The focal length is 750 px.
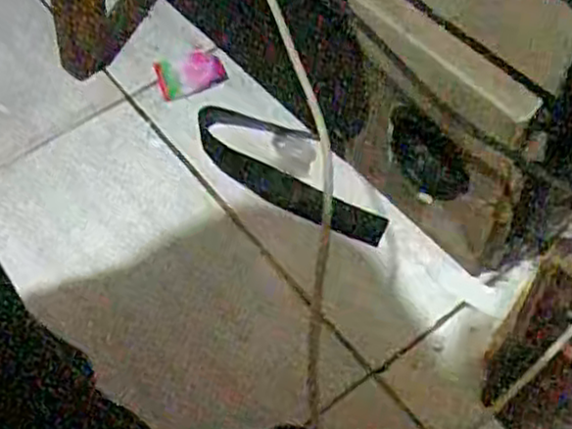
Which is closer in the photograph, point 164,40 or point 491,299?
point 491,299

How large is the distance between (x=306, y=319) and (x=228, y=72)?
1.121ft

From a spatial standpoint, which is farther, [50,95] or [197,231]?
[50,95]

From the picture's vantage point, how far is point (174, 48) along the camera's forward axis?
0.935 metres

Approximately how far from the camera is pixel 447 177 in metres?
0.624

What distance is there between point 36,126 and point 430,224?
45.7 cm

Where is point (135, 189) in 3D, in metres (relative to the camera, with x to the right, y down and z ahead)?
(-0.158, -0.026, 0.797)

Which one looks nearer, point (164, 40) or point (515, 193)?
point (515, 193)

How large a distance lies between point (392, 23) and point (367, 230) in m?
0.229

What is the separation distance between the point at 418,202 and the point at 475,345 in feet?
0.445

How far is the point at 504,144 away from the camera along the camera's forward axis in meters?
0.546

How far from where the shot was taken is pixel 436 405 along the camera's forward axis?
62.7cm

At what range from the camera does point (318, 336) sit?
2.193 ft

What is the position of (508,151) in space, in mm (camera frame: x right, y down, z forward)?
(164, -47, 549)

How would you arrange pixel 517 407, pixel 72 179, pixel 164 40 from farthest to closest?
pixel 164 40 → pixel 72 179 → pixel 517 407

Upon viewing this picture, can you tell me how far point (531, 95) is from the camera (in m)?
0.494

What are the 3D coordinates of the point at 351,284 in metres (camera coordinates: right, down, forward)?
(0.059, 0.064, 0.684)

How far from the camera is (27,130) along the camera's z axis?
84.9 cm

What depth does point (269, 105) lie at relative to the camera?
0.845m

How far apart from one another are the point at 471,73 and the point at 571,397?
22.5 centimetres

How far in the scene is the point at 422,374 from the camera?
641mm

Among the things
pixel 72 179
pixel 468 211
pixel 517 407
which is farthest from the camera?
pixel 72 179

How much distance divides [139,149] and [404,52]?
372 mm
